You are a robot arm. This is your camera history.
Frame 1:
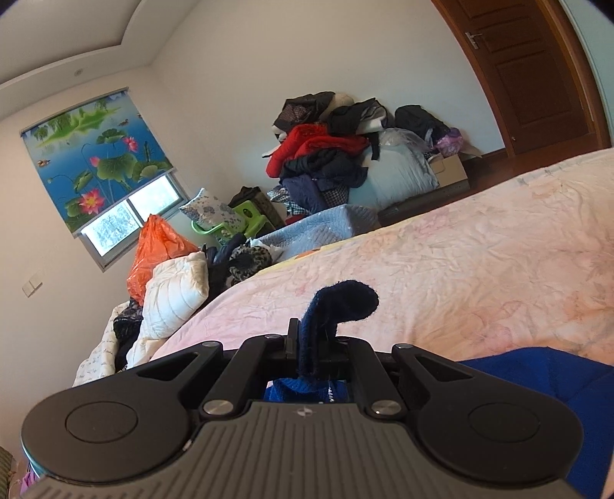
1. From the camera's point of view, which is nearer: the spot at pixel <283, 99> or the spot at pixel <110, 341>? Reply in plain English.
Looks like the spot at pixel <110, 341>.
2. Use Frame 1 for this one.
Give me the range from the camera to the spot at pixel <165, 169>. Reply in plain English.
Depth: 2.54 m.
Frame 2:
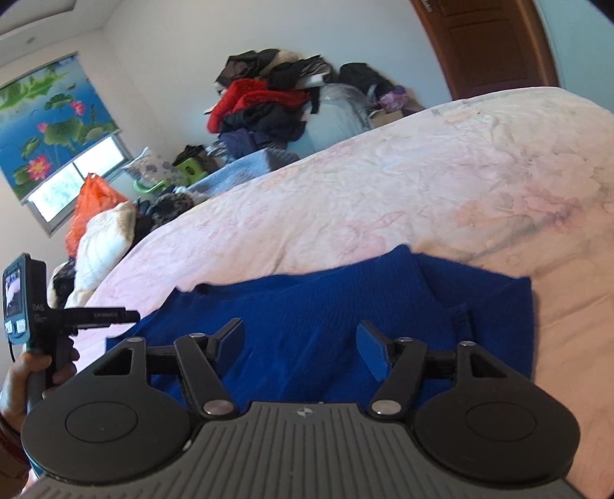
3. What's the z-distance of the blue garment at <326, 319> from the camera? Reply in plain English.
The depth is 0.21 m.
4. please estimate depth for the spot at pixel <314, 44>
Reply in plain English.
About 1.76 m from the camera.
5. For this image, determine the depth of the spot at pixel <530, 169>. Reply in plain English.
Roughly 0.23 m from the viewpoint.
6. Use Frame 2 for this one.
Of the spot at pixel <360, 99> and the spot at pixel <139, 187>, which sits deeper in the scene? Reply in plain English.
I'd go with the spot at pixel <139, 187>.
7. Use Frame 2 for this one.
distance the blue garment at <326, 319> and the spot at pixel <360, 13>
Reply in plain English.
About 2.26 m, straight-line.
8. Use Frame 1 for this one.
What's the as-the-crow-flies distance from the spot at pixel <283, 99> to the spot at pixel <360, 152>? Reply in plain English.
Close to 0.99 m.
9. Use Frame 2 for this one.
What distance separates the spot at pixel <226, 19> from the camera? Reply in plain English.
It's roughly 1.72 m from the lens.
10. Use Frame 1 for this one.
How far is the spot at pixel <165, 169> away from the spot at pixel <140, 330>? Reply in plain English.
Roughly 2.05 m.
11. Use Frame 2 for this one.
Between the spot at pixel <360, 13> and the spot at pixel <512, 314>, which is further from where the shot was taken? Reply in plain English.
The spot at pixel <360, 13> is the farther one.
